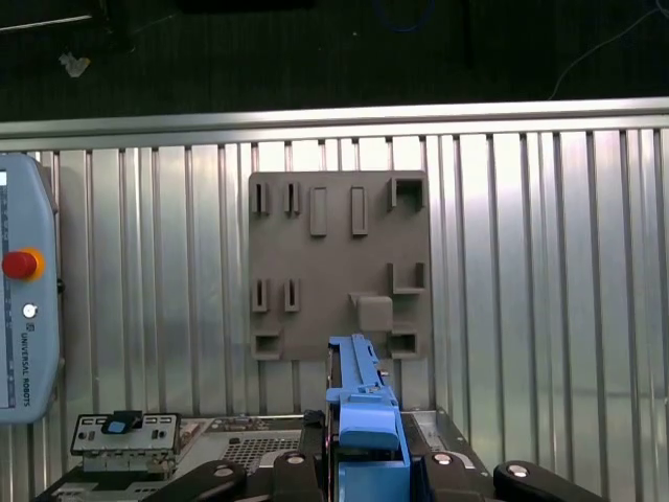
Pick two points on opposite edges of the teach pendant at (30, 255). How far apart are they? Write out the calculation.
Real size ~ 29.1 cm
Edges: (30, 156), (30, 423)
Apparent size = 423 - 156 = 267 px
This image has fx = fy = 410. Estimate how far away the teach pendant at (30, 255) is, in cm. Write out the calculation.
Depth = focal length * real size / apparent size = 410 * 29.1 / 267 = 44.7 cm
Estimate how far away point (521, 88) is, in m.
1.304
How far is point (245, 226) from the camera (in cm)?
48.6
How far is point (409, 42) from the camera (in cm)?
130.4
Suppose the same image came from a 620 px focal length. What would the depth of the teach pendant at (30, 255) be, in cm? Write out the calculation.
Depth = focal length * real size / apparent size = 620 * 29.1 / 267 = 67.6 cm
